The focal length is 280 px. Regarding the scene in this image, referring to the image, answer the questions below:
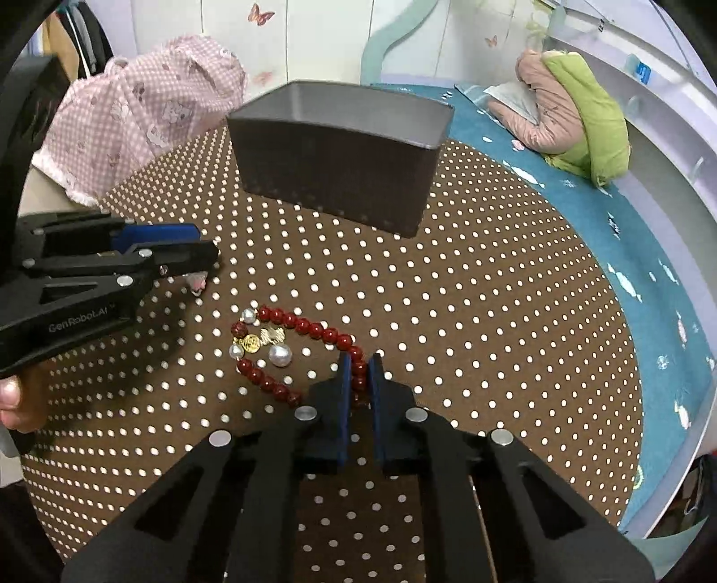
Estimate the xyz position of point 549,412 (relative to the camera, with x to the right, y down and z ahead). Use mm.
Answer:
(109, 69, 119)

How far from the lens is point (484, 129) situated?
0.946m

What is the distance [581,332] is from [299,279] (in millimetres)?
196

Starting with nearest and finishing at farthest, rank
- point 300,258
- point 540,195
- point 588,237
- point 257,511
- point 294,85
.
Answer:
point 257,511
point 300,258
point 294,85
point 540,195
point 588,237

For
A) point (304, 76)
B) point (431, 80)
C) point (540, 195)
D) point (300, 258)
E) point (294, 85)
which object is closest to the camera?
point (300, 258)

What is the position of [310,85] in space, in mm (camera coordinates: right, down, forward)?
(-40, -176, 185)

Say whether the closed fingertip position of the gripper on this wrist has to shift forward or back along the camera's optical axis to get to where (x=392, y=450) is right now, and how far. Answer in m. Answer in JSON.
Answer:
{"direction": "back", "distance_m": 0.068}

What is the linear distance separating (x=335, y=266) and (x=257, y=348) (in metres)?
0.067

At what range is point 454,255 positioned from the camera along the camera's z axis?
17.5cm

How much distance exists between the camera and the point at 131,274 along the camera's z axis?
84 mm

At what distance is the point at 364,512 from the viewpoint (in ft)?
0.309

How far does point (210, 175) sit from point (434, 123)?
19.9cm

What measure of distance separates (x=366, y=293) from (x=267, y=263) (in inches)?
2.52

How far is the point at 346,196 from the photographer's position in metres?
0.170

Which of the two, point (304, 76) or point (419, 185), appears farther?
point (304, 76)

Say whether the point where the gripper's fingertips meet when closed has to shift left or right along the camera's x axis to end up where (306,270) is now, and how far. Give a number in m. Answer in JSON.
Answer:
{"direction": "left", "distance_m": 0.032}

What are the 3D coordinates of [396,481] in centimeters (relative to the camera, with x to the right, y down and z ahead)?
(1.7, 8.6, 10.3)

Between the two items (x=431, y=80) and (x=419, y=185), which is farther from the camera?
(x=431, y=80)

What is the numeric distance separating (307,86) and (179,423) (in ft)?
0.844

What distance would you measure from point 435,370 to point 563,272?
140 mm

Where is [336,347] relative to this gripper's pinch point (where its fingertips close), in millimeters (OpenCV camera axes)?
(-12, -9, 8)

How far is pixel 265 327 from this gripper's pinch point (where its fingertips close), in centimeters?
5.5

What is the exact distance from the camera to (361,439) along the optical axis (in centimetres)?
11.4

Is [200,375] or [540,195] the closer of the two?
[200,375]

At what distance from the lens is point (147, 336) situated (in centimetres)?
13.1

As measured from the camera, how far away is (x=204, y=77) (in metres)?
0.671

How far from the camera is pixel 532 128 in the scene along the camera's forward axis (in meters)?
0.843
